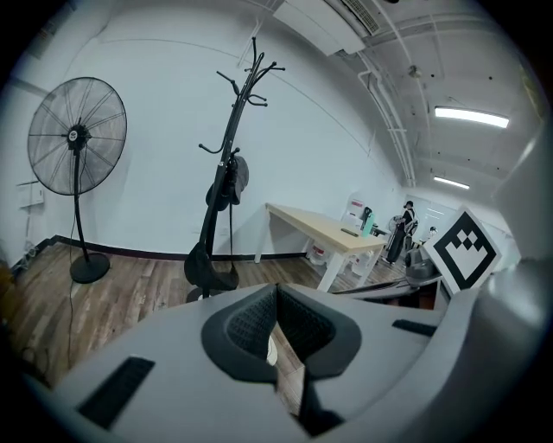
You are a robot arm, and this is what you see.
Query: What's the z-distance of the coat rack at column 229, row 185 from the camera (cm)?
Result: 70.5 cm
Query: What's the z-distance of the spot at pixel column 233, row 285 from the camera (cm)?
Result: 72.4 cm
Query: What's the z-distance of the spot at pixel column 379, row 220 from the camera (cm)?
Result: 366.0 cm
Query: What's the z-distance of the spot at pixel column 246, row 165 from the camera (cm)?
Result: 78.1 cm
